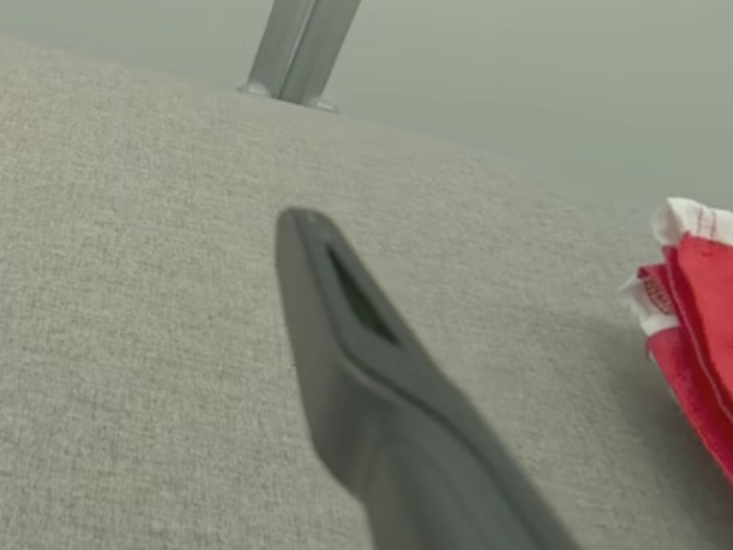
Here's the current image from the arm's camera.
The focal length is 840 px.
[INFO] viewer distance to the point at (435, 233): 38.8 cm
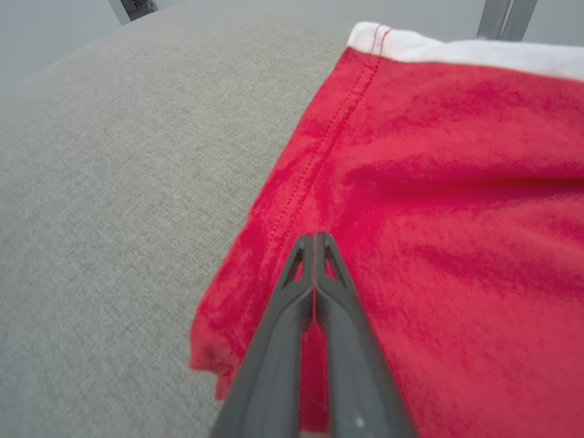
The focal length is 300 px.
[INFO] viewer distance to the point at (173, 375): 12.8 cm
